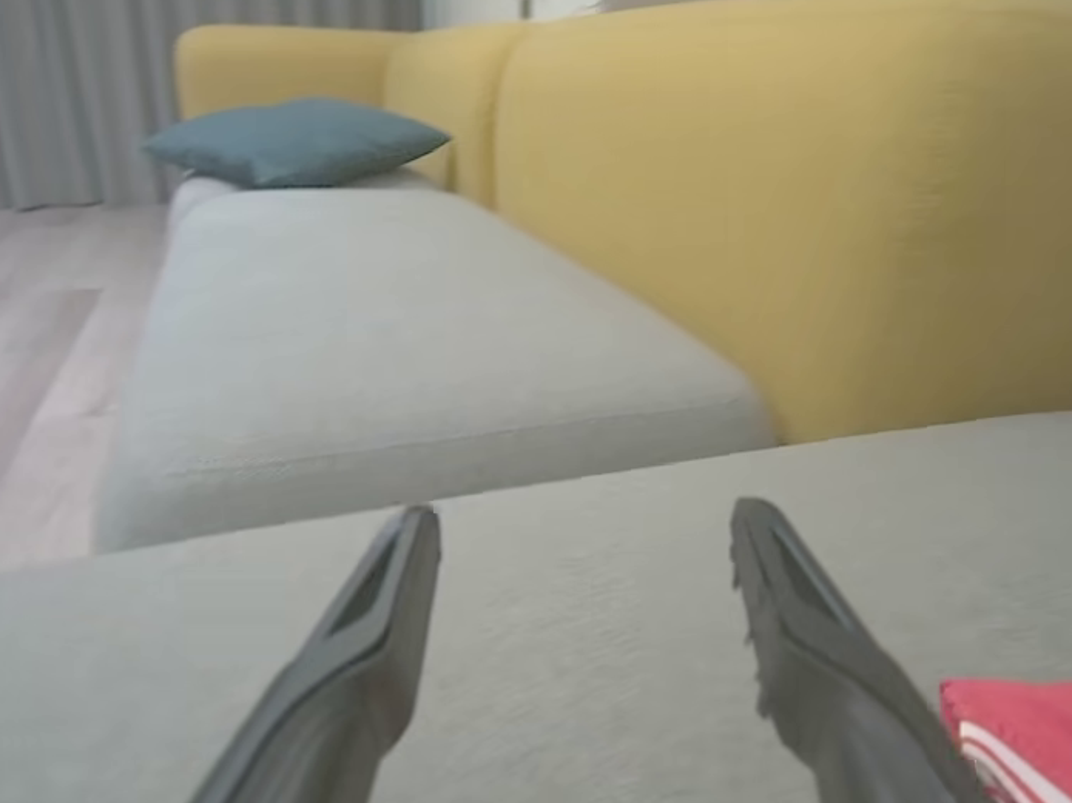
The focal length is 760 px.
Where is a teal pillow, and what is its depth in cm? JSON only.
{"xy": [310, 144], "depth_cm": 149.3}
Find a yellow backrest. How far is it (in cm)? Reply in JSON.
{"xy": [846, 167], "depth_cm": 63.3}
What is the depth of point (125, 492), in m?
0.524
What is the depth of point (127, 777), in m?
0.238
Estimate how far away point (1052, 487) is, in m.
0.441
